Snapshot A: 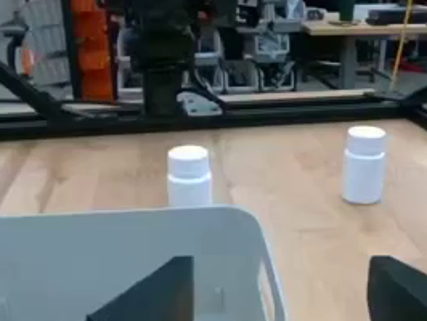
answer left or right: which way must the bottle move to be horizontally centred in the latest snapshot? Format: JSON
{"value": "left"}
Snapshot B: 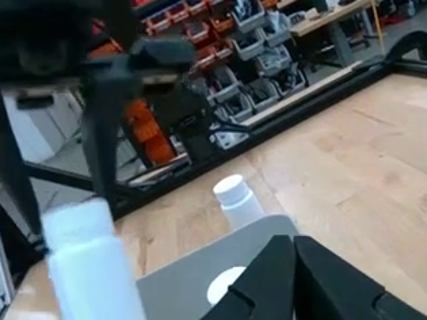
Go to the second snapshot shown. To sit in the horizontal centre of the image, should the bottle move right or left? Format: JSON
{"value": "right"}
